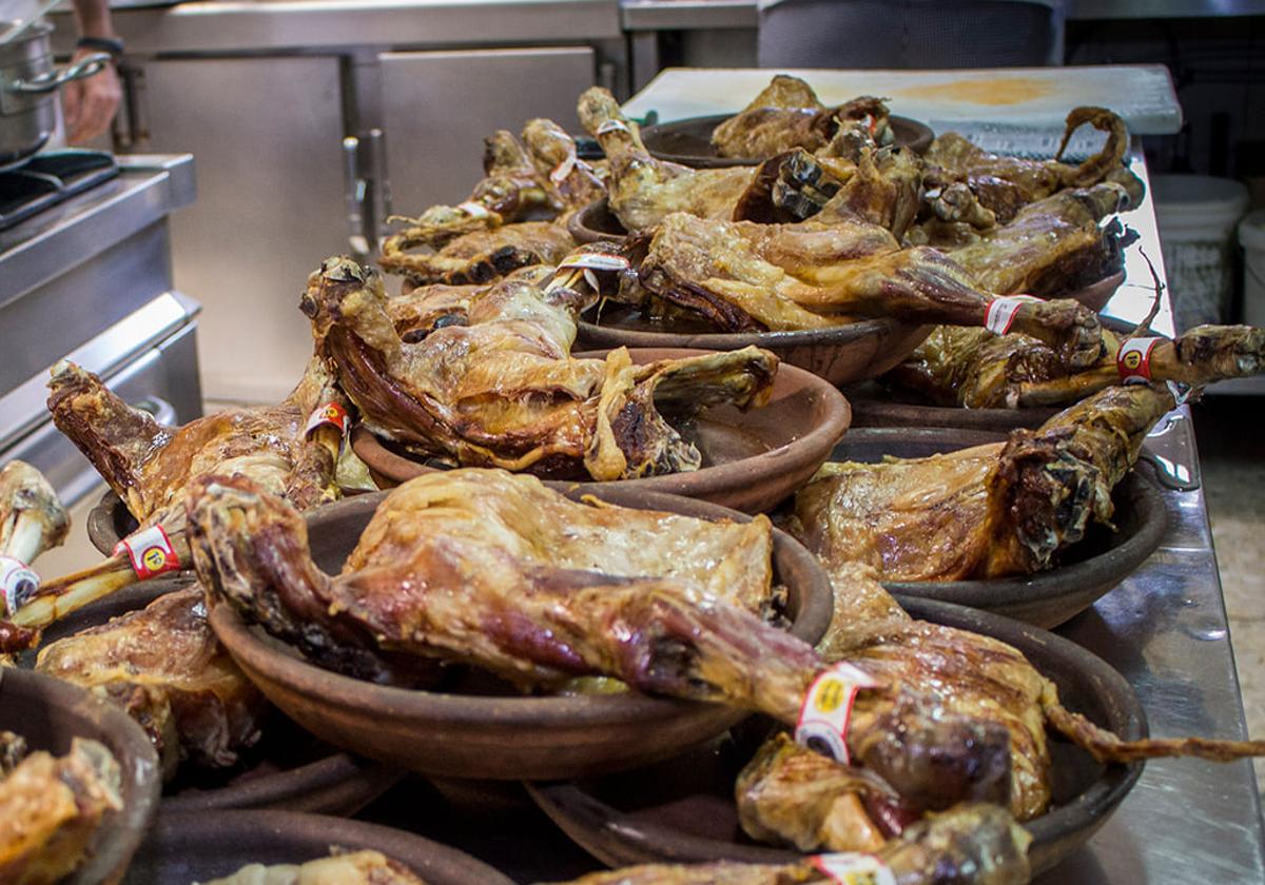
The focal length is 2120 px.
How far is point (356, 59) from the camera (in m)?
3.329
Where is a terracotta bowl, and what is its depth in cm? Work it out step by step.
Location: (500, 710)
Edges: (267, 695), (823, 630)
Apparent size = √((823 - 267)² + (695 - 630)²) = 560 px
Real size ≈ 27.0 cm
Distance = focal length × real size / apparent size = 2120 × 27.0 / 560 = 102.2 cm
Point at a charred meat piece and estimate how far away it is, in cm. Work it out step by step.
Location: (518, 379)
Edges: (316, 341), (760, 402)
Apparent size = √((760 - 316)² + (402 - 341)²) = 448 px
Real size ≈ 27.5 cm
Distance = focal length × real size / apparent size = 2120 × 27.5 / 448 = 130.1 cm
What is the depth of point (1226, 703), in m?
1.213
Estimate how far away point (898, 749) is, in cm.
97.5
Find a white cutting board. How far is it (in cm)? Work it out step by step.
Location: (938, 95)
Edges: (635, 95), (1174, 95)
Apparent size = 1174 - 635 = 539 px
Real size ≈ 60.6 cm
Distance = focal length × real size / apparent size = 2120 × 60.6 / 539 = 238.4 cm
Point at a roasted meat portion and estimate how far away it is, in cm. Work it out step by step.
Location: (563, 609)
Edges: (190, 514), (999, 729)
Apparent size = √((999 - 190)² + (729 - 514)²) = 837 px
Real size ≈ 41.7 cm
Distance = focal length × real size / apparent size = 2120 × 41.7 / 837 = 105.6 cm
